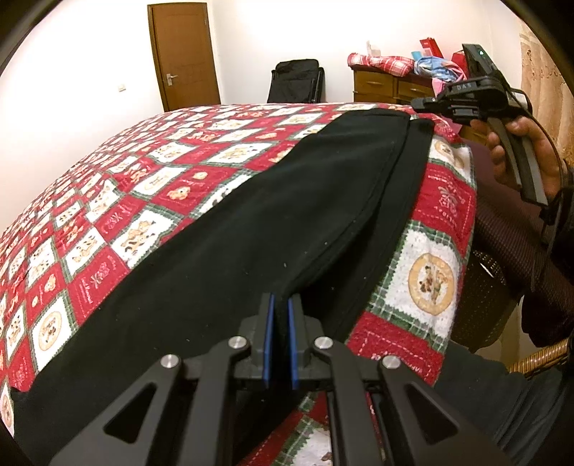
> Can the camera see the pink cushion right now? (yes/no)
No.
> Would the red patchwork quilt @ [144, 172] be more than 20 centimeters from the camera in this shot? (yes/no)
Yes.
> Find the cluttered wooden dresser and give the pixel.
[387, 84]
